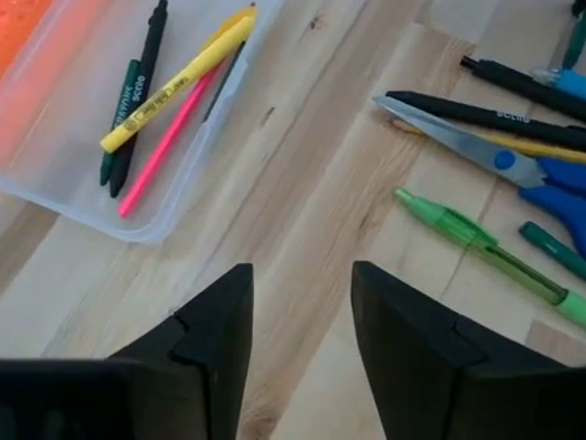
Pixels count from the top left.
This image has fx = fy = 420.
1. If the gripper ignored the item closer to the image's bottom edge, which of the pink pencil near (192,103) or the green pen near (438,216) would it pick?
the pink pencil
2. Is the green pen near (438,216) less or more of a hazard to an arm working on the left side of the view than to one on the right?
less
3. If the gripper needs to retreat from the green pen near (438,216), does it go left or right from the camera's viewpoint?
left
